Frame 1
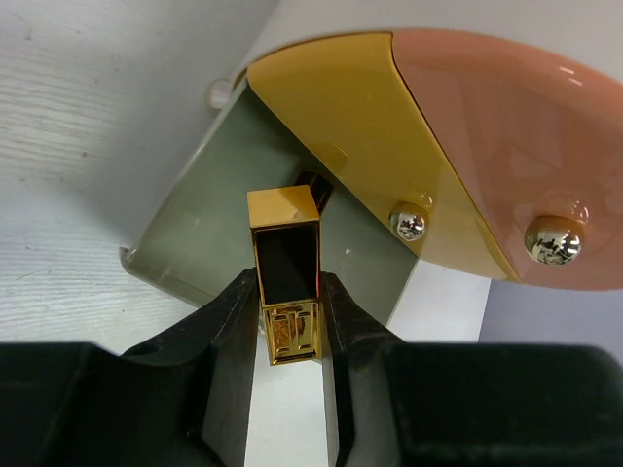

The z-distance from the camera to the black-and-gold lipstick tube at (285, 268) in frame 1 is 132 millimeters.
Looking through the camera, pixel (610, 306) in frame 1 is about 626 millimeters away.
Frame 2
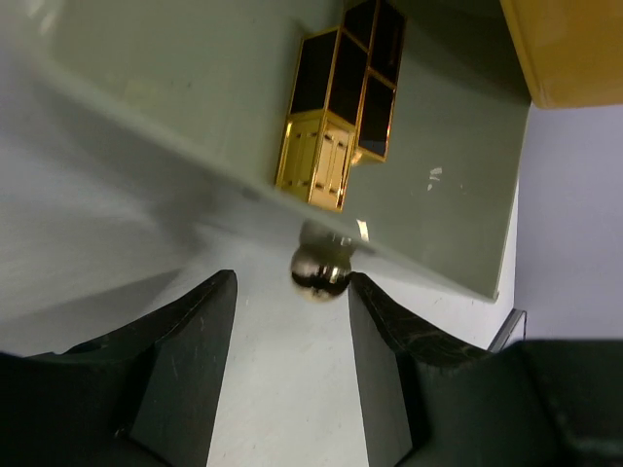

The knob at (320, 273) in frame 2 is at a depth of 145 millimeters.
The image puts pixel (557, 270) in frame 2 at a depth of 681 millimeters.
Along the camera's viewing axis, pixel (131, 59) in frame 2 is 135 millimeters out.
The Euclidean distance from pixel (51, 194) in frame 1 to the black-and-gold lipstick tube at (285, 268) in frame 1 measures 164 millimeters.
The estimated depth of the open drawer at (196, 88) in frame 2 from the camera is 156 millimeters.
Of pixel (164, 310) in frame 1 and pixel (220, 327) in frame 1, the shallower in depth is pixel (220, 327) in frame 1.
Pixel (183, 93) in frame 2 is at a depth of 152 millimeters.
